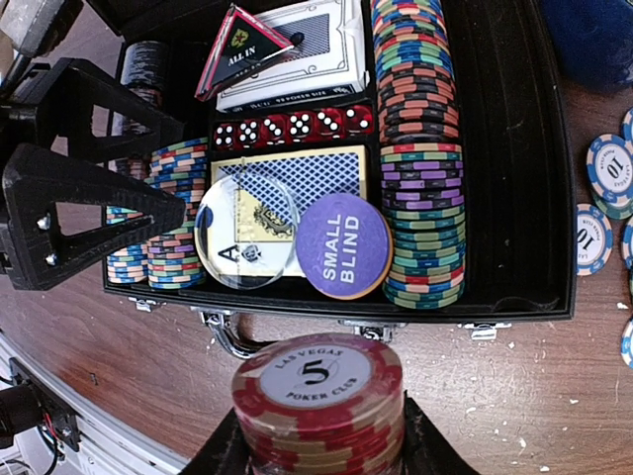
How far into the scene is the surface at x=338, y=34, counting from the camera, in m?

About 0.159 m from the camera.

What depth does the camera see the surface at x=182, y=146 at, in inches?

Depth: 7.2 in.

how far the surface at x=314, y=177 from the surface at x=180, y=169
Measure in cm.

It comes to 8.0 cm.

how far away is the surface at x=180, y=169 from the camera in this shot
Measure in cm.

The camera is 18.2 cm from the surface at x=180, y=169.

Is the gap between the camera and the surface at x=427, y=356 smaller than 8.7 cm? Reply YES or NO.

NO

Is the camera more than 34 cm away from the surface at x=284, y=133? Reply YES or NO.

NO

